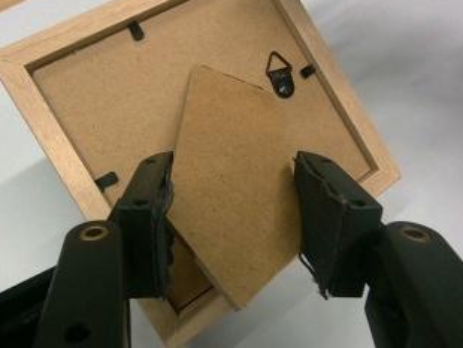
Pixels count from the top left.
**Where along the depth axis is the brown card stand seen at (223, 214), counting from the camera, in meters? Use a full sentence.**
Measured from the camera, the brown card stand seen at (223, 214) is 0.084 meters away.

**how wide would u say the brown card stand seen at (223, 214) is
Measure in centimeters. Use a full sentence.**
The estimated width of the brown card stand seen at (223, 214) is 3.6 centimeters.

